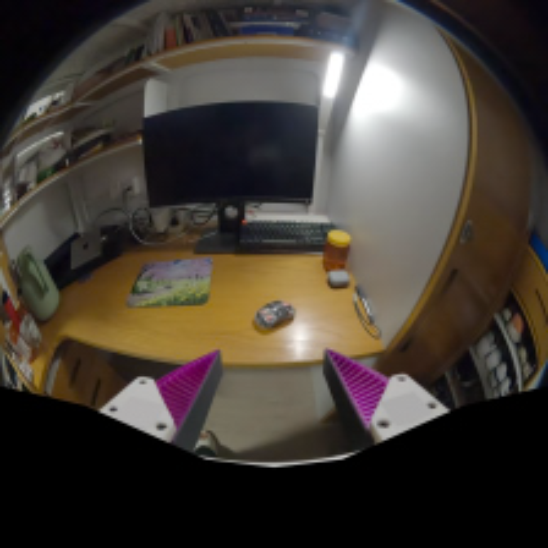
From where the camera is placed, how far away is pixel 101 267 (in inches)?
25.28

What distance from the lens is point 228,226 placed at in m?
0.808

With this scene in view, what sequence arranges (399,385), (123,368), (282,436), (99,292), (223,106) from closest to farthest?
(399,385) → (223,106) → (99,292) → (282,436) → (123,368)

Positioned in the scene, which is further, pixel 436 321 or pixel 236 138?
pixel 236 138

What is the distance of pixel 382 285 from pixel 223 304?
0.415 meters

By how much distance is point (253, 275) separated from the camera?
2.159 feet

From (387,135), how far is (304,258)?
48.9 cm

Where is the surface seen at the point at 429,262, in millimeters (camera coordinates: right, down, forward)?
(276, -18, 307)

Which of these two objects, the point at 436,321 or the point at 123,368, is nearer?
the point at 436,321

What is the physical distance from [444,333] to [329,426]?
892 mm

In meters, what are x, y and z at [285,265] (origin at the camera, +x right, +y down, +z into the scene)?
(0.035, -0.026, 0.706)

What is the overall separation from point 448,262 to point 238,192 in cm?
59.7

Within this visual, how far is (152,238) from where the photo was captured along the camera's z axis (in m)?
0.817

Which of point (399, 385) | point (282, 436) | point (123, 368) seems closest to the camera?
point (399, 385)

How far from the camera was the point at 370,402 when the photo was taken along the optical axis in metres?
0.083

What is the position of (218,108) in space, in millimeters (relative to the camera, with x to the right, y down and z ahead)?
(-161, -478, 468)

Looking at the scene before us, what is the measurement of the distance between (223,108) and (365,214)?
1.697 feet

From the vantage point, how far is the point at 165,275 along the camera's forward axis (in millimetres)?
633

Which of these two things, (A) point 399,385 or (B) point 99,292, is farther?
(B) point 99,292

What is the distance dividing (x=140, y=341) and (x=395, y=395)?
539 mm

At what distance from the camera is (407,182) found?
346 mm

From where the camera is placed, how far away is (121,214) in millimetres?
875

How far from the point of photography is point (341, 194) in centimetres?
72.9
